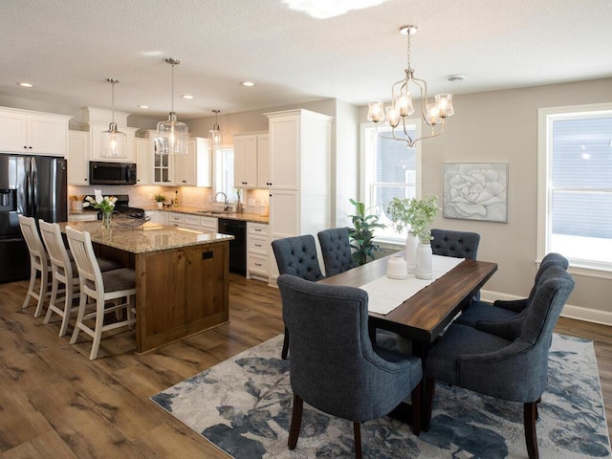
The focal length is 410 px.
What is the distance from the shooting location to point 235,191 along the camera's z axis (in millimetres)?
7121

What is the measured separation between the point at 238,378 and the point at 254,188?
3810 millimetres

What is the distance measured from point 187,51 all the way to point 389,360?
3075 mm

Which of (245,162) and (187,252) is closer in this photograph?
(187,252)

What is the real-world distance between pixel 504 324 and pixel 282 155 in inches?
140

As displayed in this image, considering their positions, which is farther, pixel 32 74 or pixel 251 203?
pixel 251 203

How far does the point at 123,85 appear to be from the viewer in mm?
4875

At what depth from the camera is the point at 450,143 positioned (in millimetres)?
5094

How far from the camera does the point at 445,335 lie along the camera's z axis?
2545 mm

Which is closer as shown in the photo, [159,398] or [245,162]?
[159,398]

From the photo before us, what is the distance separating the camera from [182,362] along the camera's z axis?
3199mm

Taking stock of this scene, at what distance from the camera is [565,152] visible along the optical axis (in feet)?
14.8

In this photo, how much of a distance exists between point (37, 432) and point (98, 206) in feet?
8.50

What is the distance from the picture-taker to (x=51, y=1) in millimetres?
2668

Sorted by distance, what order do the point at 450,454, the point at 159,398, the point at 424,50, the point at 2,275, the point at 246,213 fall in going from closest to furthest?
the point at 450,454, the point at 159,398, the point at 424,50, the point at 2,275, the point at 246,213

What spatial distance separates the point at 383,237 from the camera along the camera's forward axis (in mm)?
5805

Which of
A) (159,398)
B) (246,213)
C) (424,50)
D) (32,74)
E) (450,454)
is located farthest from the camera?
(246,213)

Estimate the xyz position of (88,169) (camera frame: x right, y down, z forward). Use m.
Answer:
(-3.51, -0.96, 6.55)

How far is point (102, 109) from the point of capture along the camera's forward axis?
652 centimetres

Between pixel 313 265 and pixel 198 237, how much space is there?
1.15 metres

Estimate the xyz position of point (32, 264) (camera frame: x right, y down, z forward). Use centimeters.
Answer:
(-298, 38, 443)

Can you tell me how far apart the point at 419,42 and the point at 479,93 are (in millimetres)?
1932

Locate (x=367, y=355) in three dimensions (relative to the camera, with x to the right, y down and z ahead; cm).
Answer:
(28, 57, 183)
